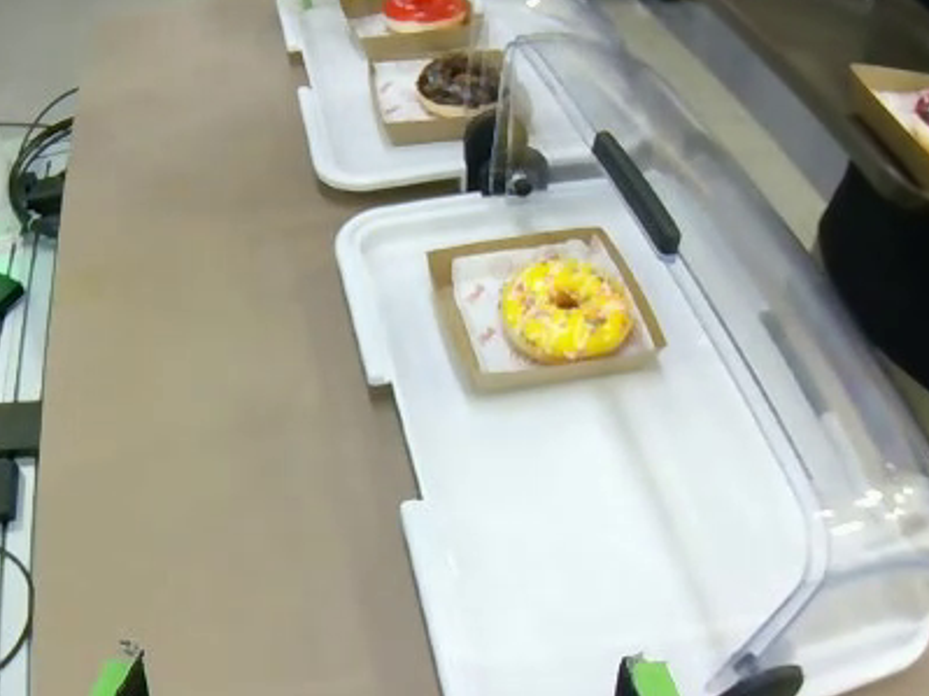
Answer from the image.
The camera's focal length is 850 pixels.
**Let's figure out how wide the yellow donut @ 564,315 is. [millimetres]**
My estimate is 93 millimetres.

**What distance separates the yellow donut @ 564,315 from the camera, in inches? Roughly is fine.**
Approximately 23 inches.

